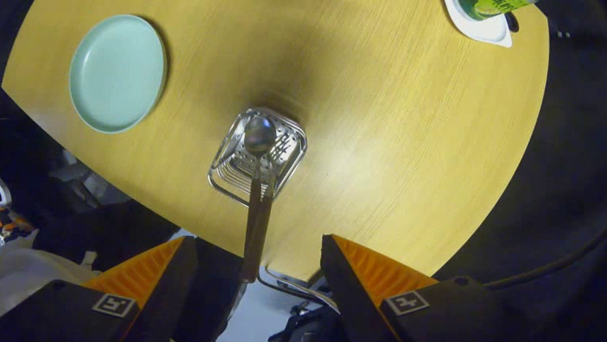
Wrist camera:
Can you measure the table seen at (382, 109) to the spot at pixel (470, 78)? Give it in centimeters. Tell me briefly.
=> Around 16.8 centimetres.
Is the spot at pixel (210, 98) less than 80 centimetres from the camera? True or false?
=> True
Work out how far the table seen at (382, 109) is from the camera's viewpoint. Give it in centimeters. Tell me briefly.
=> It's about 32.1 centimetres away.
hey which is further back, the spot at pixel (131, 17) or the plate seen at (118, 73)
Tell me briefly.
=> The plate seen at (118, 73), it's more distant.
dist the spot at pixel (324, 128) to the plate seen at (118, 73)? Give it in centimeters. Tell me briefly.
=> About 32.6 centimetres apart.
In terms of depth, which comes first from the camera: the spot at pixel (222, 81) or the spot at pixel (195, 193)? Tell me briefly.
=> The spot at pixel (222, 81), it seems.
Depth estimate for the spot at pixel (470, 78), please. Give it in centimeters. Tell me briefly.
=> Around 31.1 centimetres.
